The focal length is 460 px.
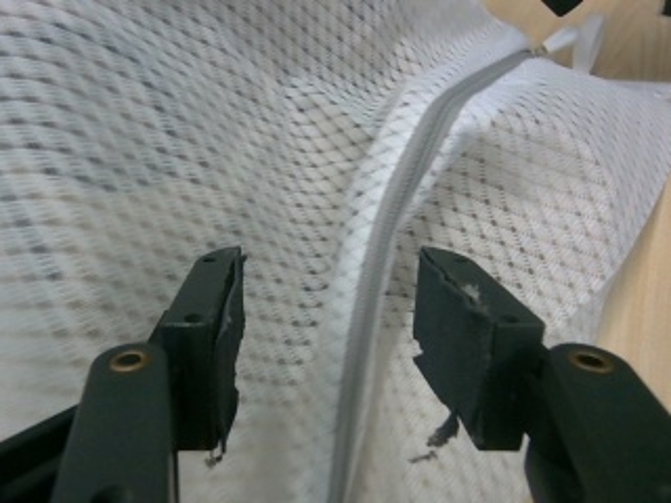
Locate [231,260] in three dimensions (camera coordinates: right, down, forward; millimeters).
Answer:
(-22, 2, 95)

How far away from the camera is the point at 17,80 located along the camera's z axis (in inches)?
3.36

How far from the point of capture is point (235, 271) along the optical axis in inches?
3.70

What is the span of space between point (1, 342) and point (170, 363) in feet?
0.142

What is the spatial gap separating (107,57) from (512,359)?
113 mm

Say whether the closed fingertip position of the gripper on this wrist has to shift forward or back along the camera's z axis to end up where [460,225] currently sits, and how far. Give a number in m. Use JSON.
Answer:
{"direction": "forward", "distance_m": 0.052}

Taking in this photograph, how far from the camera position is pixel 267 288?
13.9cm

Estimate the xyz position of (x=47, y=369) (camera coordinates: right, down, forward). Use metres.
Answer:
(-0.059, 0.024, 0.088)

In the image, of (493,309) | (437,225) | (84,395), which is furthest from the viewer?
(437,225)

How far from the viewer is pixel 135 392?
60mm

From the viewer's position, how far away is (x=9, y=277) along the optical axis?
0.276ft

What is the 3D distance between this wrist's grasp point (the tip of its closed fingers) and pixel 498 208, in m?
0.083

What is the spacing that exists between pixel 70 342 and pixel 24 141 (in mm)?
42

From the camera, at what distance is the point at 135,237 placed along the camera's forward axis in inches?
4.08

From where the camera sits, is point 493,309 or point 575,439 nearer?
point 575,439

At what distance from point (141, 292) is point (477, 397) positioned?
76 millimetres

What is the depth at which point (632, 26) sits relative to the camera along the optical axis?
359 mm

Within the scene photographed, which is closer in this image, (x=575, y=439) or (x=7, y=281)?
(x=575, y=439)

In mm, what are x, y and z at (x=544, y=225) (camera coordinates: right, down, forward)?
(74, -9, 171)

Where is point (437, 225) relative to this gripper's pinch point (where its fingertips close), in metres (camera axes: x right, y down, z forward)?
(0.036, -0.017, 0.049)

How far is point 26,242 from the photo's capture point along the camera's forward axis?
0.278ft

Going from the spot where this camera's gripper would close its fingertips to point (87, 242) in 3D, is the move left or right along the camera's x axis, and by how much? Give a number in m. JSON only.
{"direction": "left", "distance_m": 0.051}

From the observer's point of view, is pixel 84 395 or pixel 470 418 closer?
pixel 84 395

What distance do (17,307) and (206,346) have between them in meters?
0.045

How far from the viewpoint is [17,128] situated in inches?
3.36

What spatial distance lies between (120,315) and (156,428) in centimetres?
5.1

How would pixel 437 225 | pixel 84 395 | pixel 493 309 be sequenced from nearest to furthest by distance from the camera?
pixel 84 395
pixel 493 309
pixel 437 225
